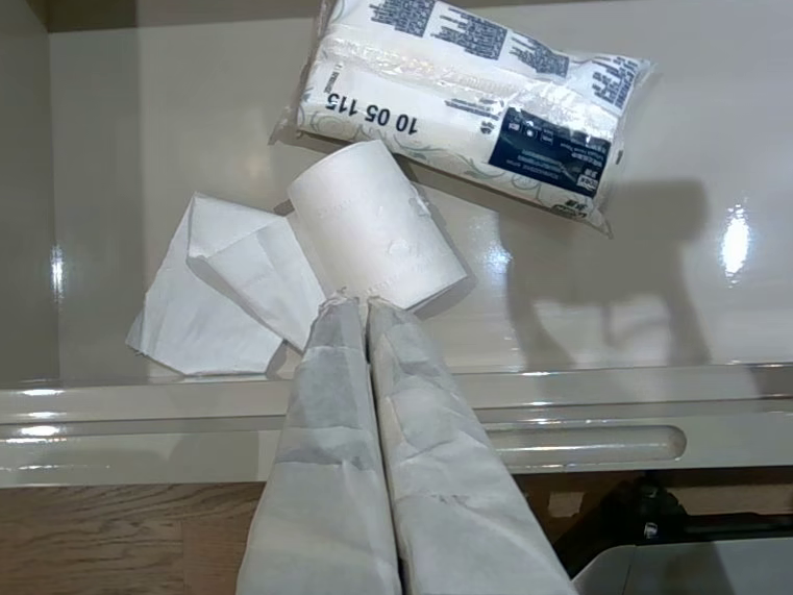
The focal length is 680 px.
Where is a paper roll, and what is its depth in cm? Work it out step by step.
Position in the image: (367, 229)
Edges: (319, 262), (423, 200)
Apparent span = √((423 - 319)² + (262 - 200)²) = 121 px
Physical span ≈ 7.3 cm
Depth = focal length × physical span / apparent span = 680 × 7.3 / 121 = 41.0 cm
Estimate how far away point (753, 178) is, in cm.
43.3
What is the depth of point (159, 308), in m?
0.437
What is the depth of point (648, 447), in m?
0.232
